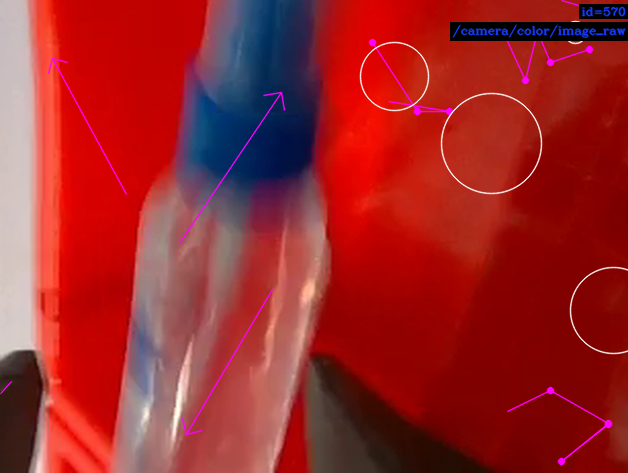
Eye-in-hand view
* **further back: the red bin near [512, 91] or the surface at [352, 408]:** the red bin near [512, 91]
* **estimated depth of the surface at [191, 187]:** 13 centimeters
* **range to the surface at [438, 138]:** 20 centimeters
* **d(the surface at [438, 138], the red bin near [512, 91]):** 2 centimeters
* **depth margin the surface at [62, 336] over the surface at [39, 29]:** 4 centimeters
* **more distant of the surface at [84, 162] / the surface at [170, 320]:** the surface at [84, 162]
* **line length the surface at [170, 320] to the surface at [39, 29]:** 7 centimeters
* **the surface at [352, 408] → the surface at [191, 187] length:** 4 centimeters
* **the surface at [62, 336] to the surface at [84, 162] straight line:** 5 centimeters
